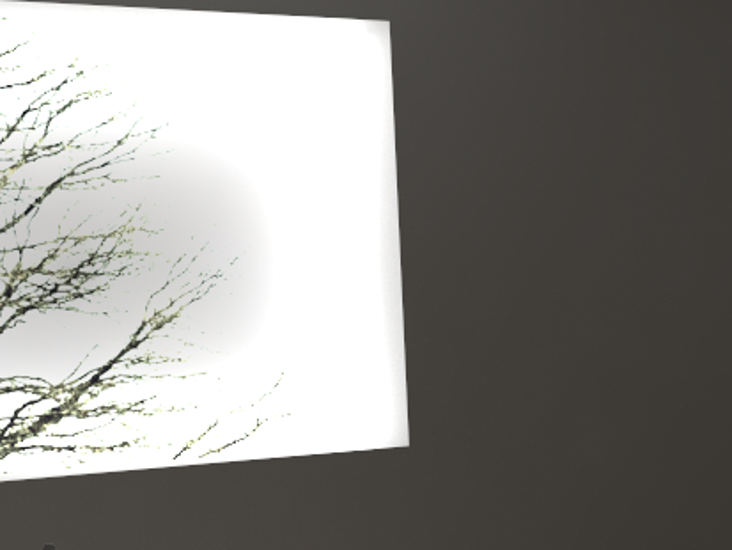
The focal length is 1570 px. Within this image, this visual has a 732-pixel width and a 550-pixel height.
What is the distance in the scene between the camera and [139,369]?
4756 millimetres

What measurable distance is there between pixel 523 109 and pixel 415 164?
418 mm

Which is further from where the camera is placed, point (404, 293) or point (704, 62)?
point (704, 62)

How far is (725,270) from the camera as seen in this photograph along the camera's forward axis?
5145 millimetres

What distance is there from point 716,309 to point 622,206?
19.3 inches

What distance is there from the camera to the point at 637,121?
5.03 metres

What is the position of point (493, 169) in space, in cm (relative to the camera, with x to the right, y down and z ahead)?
(39, -32, 481)

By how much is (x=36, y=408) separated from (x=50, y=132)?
31.7 inches

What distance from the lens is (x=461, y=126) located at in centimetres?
477

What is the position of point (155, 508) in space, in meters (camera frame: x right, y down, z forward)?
(-0.57, 0.64, 4.33)

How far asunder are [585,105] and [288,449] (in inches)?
56.4

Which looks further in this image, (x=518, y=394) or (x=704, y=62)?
(x=704, y=62)

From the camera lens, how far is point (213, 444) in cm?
484

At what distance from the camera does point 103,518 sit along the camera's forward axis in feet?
14.0

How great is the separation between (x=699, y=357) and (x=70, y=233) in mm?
2033

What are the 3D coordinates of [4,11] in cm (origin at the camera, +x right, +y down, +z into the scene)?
(-98, -71, 438)

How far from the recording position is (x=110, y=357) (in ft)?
15.5

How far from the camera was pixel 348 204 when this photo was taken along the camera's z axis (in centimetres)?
505

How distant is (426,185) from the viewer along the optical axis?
15.5 ft

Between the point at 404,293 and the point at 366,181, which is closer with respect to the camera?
the point at 404,293

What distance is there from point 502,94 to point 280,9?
2.45ft
